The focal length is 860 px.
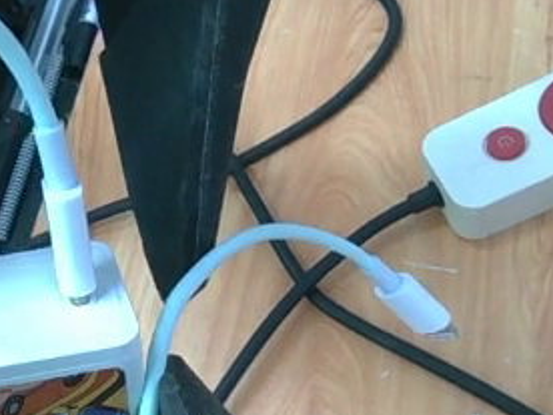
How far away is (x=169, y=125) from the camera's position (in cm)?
15.4

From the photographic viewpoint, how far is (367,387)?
38.8 centimetres

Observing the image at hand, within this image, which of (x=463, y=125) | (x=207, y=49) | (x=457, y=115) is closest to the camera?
(x=207, y=49)

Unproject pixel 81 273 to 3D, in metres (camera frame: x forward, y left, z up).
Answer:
(0.123, 0.028, -0.010)

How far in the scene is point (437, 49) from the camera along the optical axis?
1.534 feet

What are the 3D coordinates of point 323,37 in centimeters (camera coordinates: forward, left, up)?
(48.8, -2.3, 9.1)

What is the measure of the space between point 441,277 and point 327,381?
0.069m

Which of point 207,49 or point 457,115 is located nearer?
point 207,49

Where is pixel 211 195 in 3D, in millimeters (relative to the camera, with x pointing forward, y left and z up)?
(149, 11, 2)

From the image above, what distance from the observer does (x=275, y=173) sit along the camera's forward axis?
45.4 centimetres

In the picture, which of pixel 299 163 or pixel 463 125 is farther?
pixel 299 163

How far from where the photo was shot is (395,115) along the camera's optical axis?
454mm

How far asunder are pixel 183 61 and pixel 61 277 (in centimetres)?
4.5

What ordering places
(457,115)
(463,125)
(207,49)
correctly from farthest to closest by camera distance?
(457,115) > (463,125) > (207,49)

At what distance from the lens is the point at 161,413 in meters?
0.124

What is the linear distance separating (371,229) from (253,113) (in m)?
0.104

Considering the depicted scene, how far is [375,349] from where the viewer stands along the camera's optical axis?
1.295 feet

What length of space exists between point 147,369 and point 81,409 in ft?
0.042

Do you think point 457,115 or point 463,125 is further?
point 457,115

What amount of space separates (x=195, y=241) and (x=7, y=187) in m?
0.379

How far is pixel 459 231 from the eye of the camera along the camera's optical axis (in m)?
0.410

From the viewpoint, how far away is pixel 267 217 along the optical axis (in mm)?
434

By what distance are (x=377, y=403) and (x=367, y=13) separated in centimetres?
21.5
